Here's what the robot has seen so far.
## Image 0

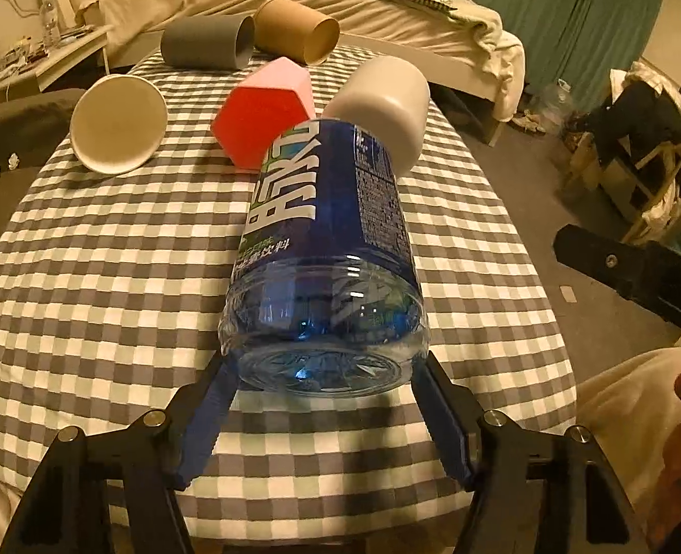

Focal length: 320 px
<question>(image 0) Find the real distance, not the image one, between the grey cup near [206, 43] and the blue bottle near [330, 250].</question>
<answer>32.9 cm</answer>
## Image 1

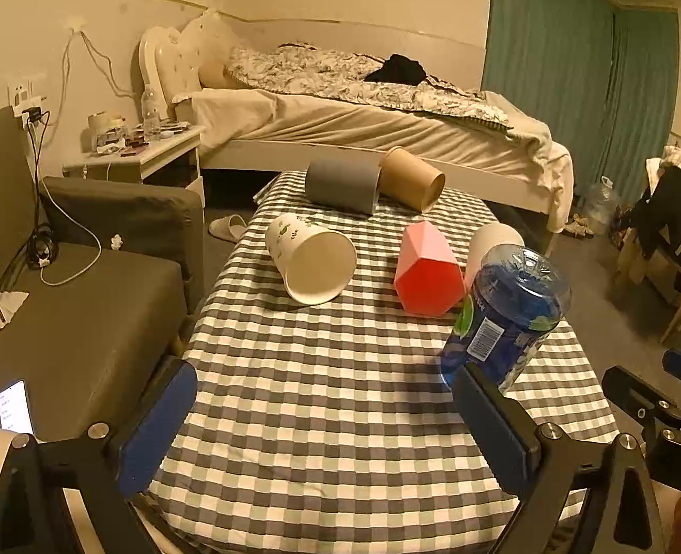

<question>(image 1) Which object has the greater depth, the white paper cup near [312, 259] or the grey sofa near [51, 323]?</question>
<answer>the grey sofa</answer>
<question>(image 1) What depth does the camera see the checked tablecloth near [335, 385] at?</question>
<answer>22.6 cm</answer>
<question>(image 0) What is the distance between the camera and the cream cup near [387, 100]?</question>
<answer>16.6 cm</answer>
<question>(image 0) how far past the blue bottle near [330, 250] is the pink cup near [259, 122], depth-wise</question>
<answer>8.4 cm</answer>
